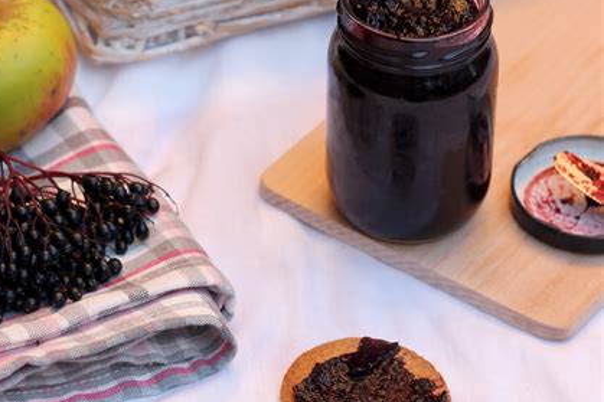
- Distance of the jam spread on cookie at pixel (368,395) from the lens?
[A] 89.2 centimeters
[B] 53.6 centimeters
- A
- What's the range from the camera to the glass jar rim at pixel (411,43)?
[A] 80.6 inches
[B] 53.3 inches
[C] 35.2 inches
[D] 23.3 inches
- C
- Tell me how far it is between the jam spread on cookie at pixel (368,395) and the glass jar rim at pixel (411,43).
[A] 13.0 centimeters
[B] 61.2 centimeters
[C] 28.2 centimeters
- A
